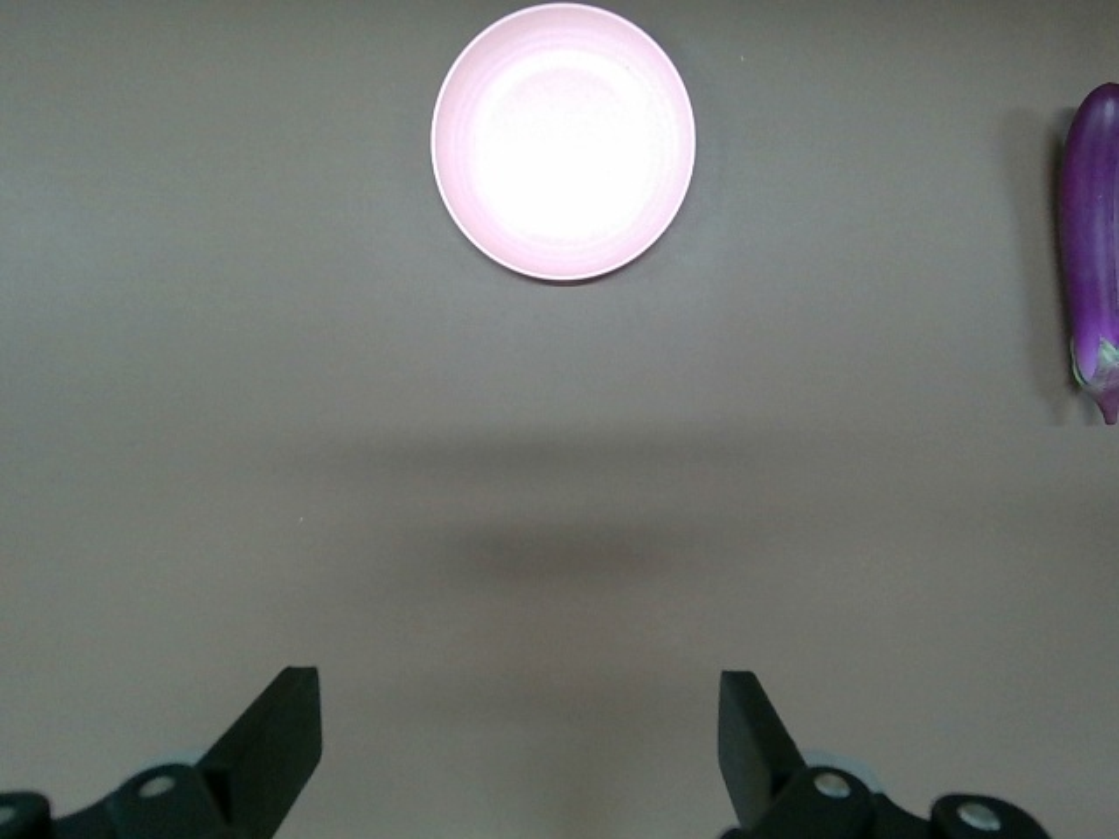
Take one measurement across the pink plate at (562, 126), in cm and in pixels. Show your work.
Actual size ≈ 19.5 cm
Opposite edges: (432, 142), (693, 142)
Size in pixels = 693 − 432 = 261 px
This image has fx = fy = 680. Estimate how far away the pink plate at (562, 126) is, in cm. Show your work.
Depth = focal length × actual size ÷ size in pixels = 680 × 19.5 ÷ 261 = 50.8 cm
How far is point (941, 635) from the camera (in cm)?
57.7
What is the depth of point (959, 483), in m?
0.560
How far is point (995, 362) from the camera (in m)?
0.546
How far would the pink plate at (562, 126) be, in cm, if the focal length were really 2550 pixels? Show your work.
Depth = focal length × actual size ÷ size in pixels = 2550 × 19.5 ÷ 261 = 190.5 cm
